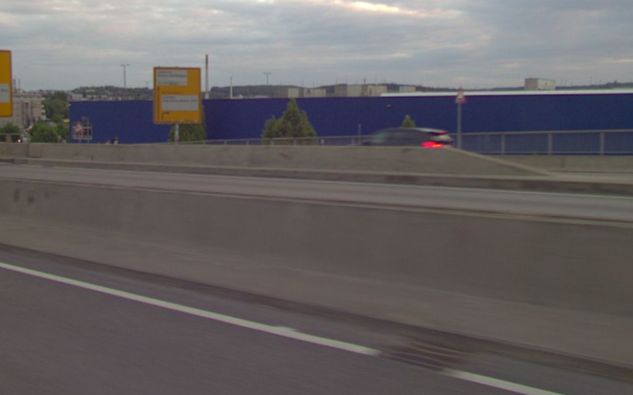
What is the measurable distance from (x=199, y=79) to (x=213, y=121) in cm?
3202

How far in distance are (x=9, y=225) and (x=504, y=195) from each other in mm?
9051

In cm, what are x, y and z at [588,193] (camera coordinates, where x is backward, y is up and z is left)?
(-1335, 11, -513)

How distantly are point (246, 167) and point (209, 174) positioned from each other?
3.74 feet

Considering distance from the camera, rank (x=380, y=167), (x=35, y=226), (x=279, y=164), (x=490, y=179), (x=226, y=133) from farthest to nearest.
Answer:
(x=226, y=133), (x=279, y=164), (x=380, y=167), (x=490, y=179), (x=35, y=226)

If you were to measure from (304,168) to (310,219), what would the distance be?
457 inches

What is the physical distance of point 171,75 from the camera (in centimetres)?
4070

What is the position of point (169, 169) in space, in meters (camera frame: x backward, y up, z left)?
(-20.04, 0.82, 4.56)

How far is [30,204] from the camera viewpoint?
29.8 feet

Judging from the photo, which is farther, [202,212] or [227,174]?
[227,174]

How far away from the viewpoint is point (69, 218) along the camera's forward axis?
8513 mm

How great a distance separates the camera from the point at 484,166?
49.6ft

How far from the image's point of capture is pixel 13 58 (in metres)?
33.1

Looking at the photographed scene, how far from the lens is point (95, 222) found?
812cm

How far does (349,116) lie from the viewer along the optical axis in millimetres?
64134

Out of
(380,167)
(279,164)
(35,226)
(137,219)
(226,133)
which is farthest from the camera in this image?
(226,133)

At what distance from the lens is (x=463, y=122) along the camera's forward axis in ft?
191

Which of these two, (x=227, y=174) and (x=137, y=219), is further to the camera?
(x=227, y=174)

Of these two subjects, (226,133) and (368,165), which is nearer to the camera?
(368,165)

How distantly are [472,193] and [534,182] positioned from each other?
120 cm

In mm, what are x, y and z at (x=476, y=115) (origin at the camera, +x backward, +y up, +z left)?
(-57609, 6878, -13450)

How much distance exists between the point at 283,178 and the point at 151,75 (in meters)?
25.4

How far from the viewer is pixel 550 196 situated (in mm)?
13243
